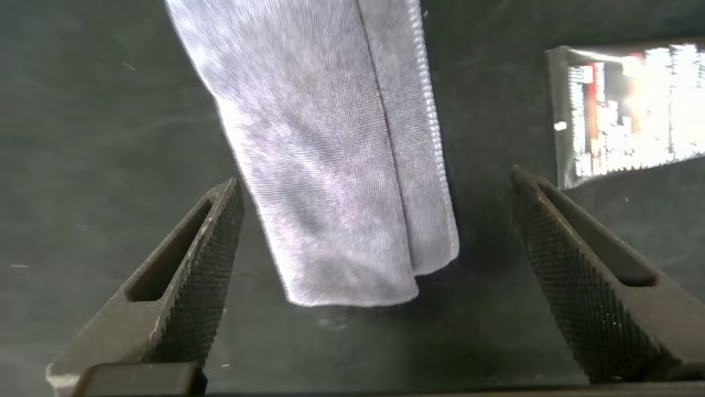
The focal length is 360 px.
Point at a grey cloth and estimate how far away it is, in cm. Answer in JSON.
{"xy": [312, 66], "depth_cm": 16.2}
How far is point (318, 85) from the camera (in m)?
0.16
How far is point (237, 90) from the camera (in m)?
0.17
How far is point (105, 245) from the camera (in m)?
0.21
